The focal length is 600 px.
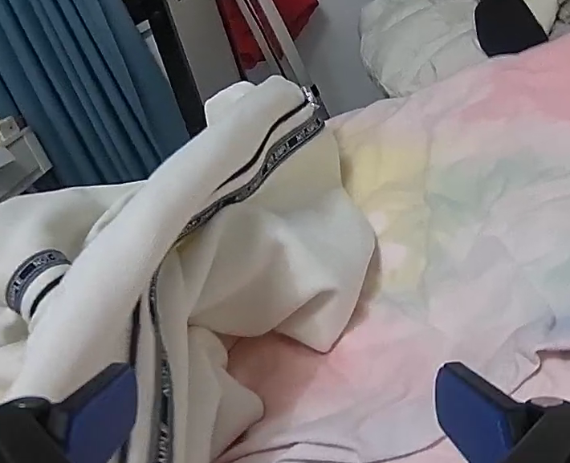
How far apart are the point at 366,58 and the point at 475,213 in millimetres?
904

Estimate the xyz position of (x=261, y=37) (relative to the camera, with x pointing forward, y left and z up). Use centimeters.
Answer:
(155.0, 6.4, 52.3)

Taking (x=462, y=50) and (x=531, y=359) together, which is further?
(x=462, y=50)

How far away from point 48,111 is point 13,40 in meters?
0.297

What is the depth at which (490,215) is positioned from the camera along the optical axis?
0.381 meters

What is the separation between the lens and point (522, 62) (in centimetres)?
52.4

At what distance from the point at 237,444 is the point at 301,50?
1580 millimetres

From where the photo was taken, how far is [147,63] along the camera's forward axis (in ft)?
6.148

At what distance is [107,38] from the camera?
70.82 inches

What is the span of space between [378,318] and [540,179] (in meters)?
0.154

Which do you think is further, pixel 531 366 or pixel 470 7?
pixel 470 7

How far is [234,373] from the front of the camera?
356 millimetres

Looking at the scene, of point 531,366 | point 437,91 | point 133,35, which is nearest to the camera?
point 531,366

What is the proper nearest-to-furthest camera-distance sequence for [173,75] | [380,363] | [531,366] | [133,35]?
[531,366] < [380,363] < [173,75] < [133,35]

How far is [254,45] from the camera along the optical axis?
1.605m

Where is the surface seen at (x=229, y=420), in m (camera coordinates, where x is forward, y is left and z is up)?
(0.297, 0.029, -0.097)

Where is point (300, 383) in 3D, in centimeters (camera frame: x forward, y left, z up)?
(32.8, -0.9, -8.5)

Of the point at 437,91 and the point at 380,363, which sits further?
the point at 437,91

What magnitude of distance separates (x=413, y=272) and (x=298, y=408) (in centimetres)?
12.2

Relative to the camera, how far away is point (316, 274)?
34.9 centimetres

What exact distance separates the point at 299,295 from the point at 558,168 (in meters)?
0.203

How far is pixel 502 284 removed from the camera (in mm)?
321

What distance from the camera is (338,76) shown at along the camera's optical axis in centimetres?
175.6
